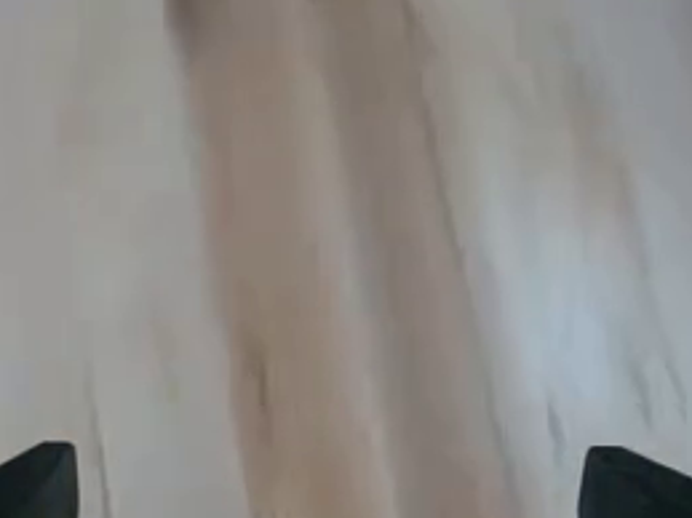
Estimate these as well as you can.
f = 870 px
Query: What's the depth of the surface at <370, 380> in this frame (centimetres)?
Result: approximately 26.4 centimetres
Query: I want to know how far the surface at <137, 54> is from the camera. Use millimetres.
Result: approximately 290 millimetres
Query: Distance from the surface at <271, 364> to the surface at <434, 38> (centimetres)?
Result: approximately 11.6 centimetres
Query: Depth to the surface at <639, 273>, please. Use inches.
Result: approximately 10.6 inches
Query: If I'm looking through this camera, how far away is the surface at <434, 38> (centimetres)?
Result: approximately 28.7 centimetres
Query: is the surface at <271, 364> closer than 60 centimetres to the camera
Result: yes
